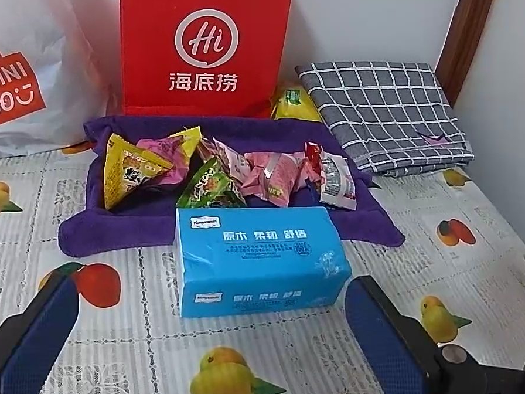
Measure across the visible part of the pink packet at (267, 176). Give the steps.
True span ~ 5.7 cm
Edge pixels: (249, 174), (296, 180)
Span in pixels = sqrt((296 - 249)**2 + (180 - 174)**2) = 47 px
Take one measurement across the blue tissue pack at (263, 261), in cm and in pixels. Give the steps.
True span ~ 9.9 cm
Edge pixels: (261, 208), (265, 311)
Span in pixels = sqrt((265 - 261)**2 + (311 - 208)**2) = 103 px
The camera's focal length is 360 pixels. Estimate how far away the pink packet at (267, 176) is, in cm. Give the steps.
Depth = focal length * true span / span in pixels = 360 * 5.7 / 47 = 43.7 cm
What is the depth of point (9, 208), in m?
0.39
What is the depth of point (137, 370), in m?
0.27
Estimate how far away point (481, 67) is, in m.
0.60
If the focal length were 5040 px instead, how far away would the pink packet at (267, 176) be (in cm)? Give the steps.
Depth = focal length * true span / span in pixels = 5040 * 5.7 / 47 = 611.2 cm
